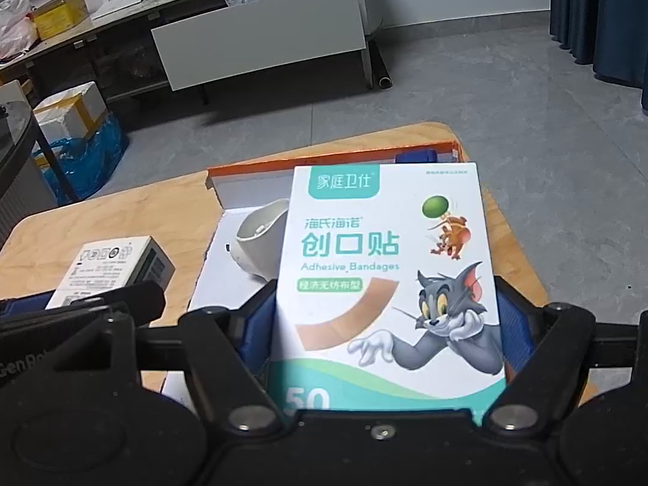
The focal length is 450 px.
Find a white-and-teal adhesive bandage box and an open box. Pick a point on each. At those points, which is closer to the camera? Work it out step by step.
White-and-teal adhesive bandage box: pixel (390, 275), depth: about 12.3 cm
Open box: pixel (260, 169), depth: about 38.2 cm
Compare the depths: 12.3 < 38.2
Closer: white-and-teal adhesive bandage box
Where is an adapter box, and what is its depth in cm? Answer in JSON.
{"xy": [109, 266], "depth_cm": 18.1}
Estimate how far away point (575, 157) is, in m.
1.01
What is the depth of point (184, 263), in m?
0.36
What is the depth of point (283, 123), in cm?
131.7
